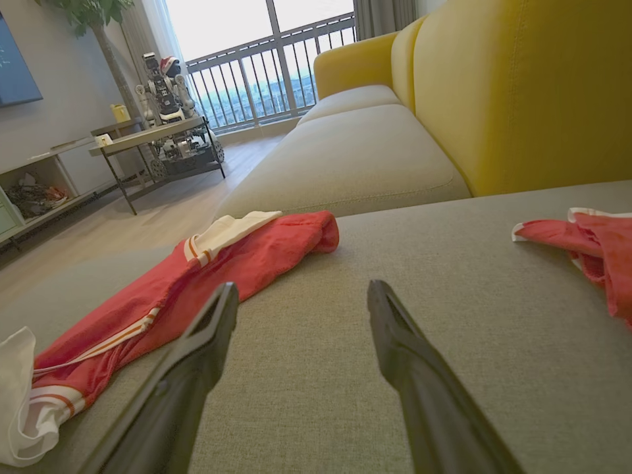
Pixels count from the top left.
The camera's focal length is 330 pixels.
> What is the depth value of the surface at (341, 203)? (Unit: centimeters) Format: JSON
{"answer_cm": 67.1}
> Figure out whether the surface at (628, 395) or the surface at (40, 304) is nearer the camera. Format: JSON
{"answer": "surface at (628, 395)"}
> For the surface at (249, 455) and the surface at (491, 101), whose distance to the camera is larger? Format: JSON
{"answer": "surface at (491, 101)"}
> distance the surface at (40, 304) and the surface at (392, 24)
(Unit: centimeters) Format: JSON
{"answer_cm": 328.5}
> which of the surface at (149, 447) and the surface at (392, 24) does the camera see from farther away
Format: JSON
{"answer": "surface at (392, 24)"}
